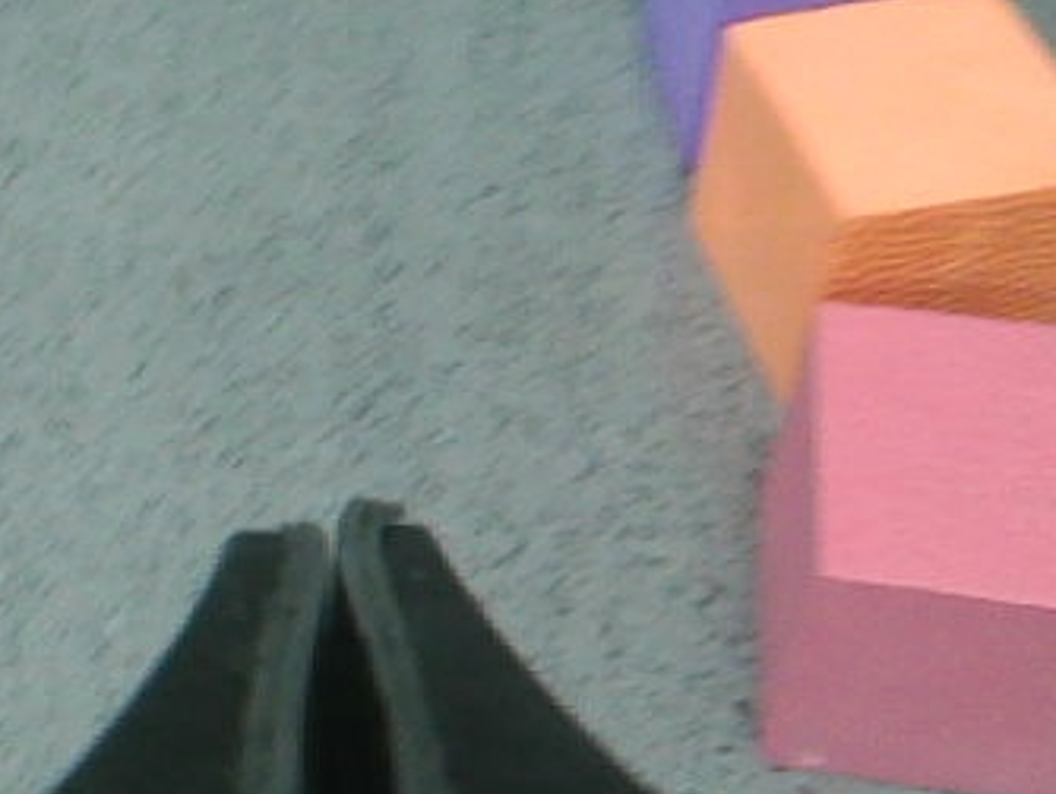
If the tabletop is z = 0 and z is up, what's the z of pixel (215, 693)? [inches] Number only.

7.3

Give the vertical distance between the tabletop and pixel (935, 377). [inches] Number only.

2.3

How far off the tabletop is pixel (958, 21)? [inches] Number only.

2.3

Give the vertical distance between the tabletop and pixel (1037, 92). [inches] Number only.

2.3

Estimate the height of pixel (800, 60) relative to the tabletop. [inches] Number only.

2.3

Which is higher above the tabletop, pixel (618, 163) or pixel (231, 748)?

pixel (231, 748)

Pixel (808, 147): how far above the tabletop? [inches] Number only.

2.3

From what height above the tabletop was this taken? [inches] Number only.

10.4

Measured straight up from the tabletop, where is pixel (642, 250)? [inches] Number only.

0.0

